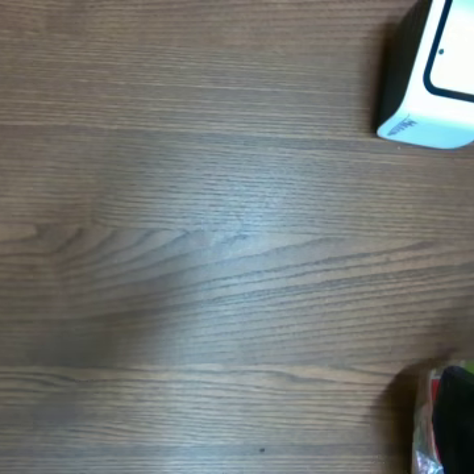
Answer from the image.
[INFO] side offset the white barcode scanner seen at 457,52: right by 0.204 metres
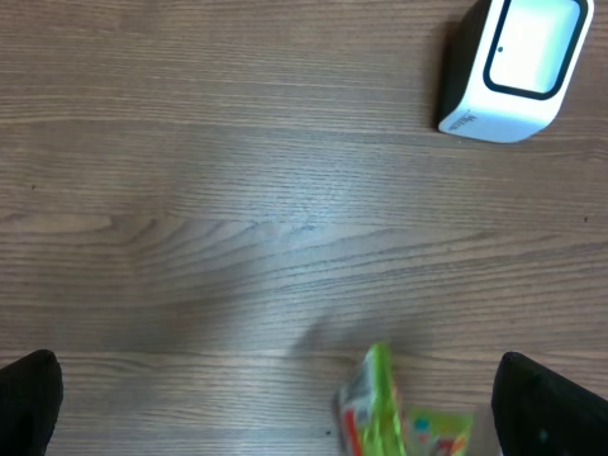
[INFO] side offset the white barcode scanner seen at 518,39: right by 0.205 metres
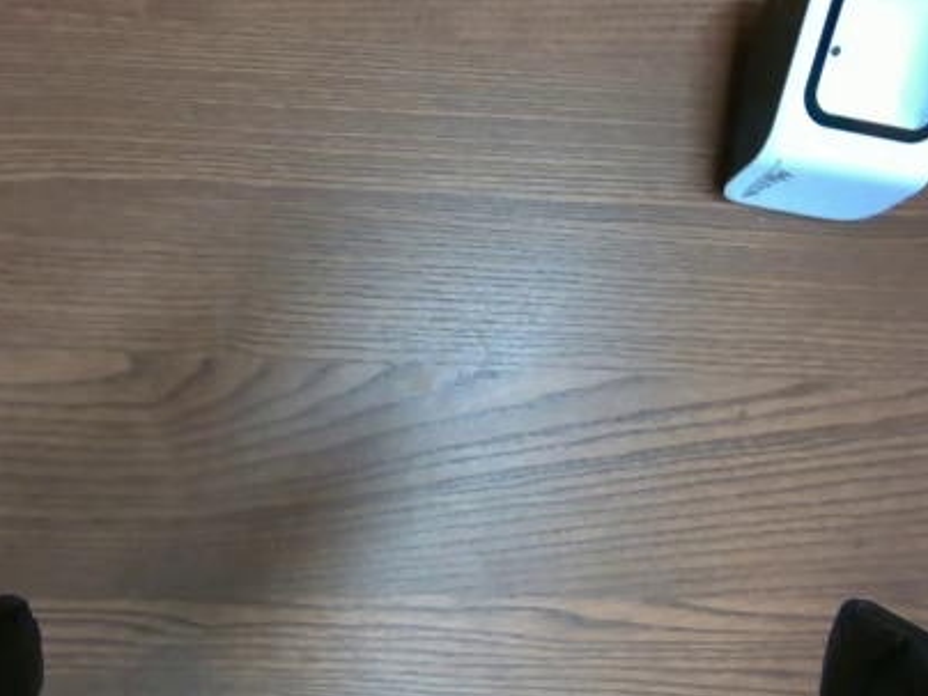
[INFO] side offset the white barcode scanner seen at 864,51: right by 0.204 metres
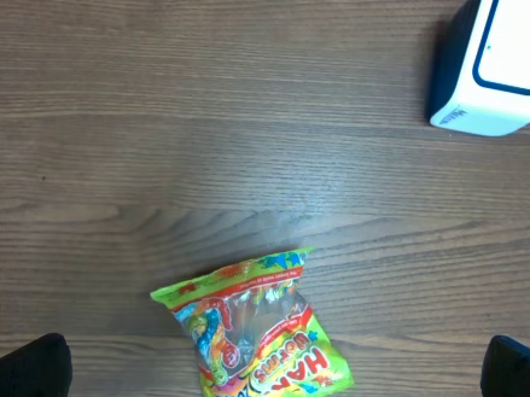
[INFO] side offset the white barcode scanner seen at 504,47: right by 0.204 metres
